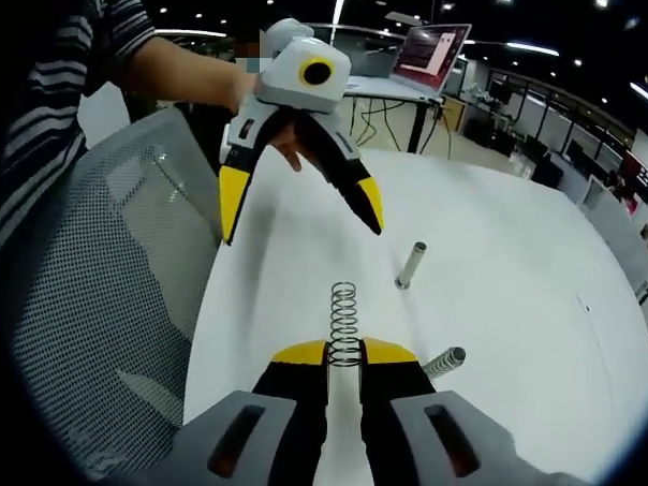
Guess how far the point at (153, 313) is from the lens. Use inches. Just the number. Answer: 6.4
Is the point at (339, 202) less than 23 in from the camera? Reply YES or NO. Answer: YES
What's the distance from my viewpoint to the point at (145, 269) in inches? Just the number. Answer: 6.6
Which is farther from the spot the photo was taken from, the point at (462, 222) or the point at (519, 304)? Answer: point at (462, 222)
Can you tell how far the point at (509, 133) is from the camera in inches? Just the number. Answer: 122.1
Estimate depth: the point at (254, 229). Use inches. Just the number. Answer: 11.1
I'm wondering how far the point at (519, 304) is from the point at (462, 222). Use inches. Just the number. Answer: 6.5
